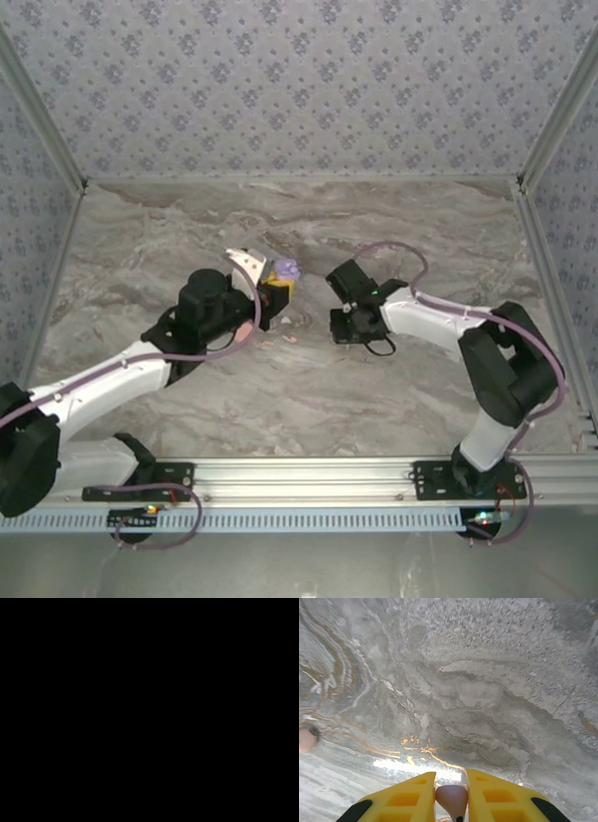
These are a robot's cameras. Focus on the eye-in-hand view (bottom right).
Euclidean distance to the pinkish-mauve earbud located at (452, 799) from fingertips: 1.1 cm
